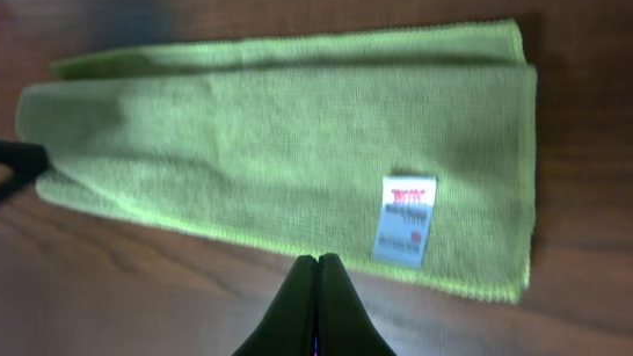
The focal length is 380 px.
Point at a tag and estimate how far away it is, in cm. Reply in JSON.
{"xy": [409, 191], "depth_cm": 15.3}
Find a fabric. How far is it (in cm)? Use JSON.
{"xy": [232, 142], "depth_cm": 19.5}
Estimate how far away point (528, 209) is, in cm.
13.7
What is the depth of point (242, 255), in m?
0.21
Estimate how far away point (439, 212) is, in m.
0.15
